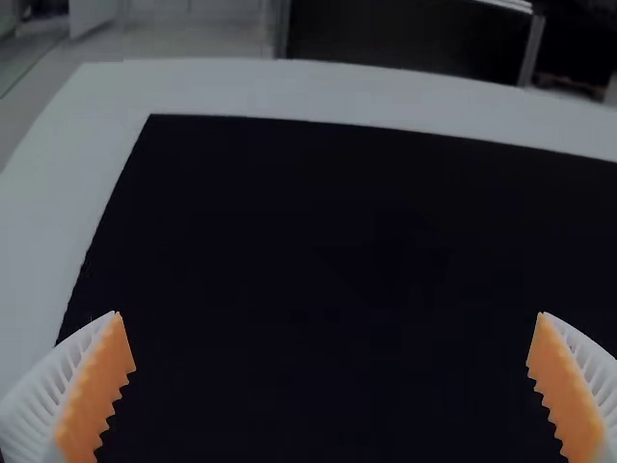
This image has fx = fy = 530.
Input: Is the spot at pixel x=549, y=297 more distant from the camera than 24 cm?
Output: yes
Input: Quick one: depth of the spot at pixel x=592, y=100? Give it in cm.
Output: 307.9 cm
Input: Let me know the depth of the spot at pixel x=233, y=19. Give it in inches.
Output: 122.8 in
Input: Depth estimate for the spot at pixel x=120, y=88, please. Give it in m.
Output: 0.805 m
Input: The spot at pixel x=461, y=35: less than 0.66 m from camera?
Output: no
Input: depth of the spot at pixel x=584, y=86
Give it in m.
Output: 3.009 m
